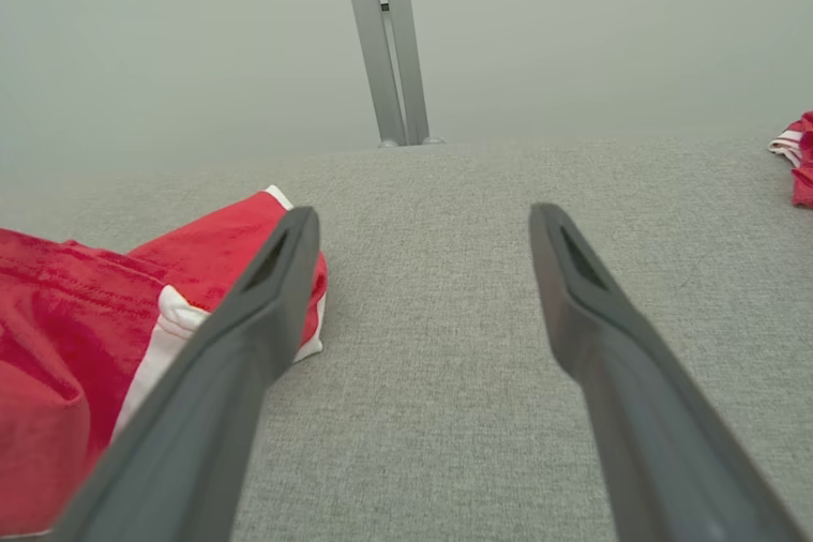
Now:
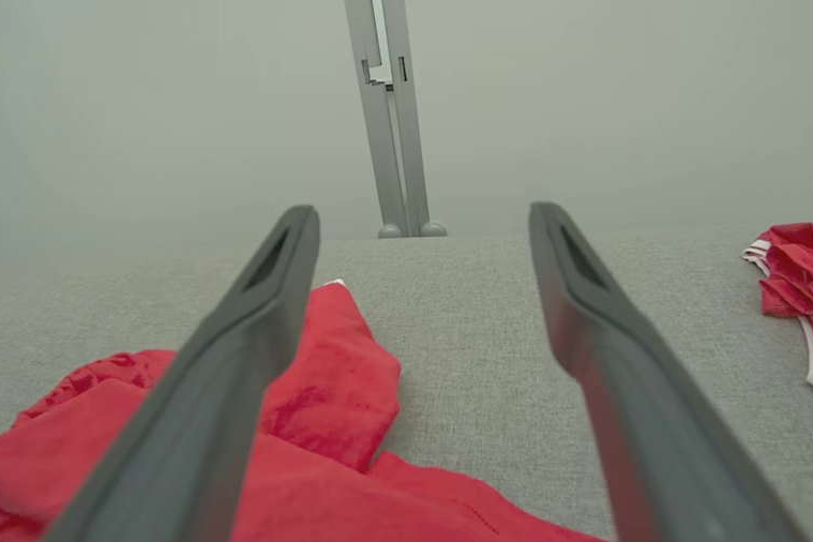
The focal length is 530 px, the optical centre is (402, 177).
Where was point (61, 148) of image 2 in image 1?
[39, 71]
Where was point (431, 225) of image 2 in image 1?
[430, 139]
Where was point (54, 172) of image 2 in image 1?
[34, 97]
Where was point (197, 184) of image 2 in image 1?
[184, 104]
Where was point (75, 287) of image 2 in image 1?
[56, 207]
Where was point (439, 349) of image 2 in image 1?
[440, 252]
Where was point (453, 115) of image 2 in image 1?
[452, 17]
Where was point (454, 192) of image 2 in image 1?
[454, 102]
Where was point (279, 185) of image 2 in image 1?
[269, 102]
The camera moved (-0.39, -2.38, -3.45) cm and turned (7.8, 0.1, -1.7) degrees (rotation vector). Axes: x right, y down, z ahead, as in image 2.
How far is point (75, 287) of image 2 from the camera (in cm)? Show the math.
Match in image 1: (56, 207)
Lens distortion: small
With the camera's turn undone = (56, 207) rotated by (-7.8, -0.1, 1.7) degrees = (47, 270)
Disparity in x = 47 - 75 = -28 px
Pixels from centre = 47 - 402 = -355 px
Depth = (focal length × move right - pixels from centre × move ahead) / disparity = (530 × (-0.39) - (-355) × (-3.45)) / (-28) = (-206.7 - 1224.75) / (-28) = -1431.45 / (-28) = 51.1 cm
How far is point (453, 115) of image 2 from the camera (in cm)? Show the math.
Match in image 1: (452, 17)
Lens distortion: small
With the camera's turn undone = (452, 17) rotated by (-7.8, -0.1, 1.7) degrees = (453, 95)
Disparity in y = 95 - 115 = -20 px
Pixels from centre = 95 - 177 = -82 px
Depth = (focal length × move down - pixels from centre × move ahead) / disparity = (530 × (-2.38) - (-82) × (-3.45)) / (-20) = (-1261.4 - 282.9) / (-20) = -1544.3 / (-20) = 77.2 cm
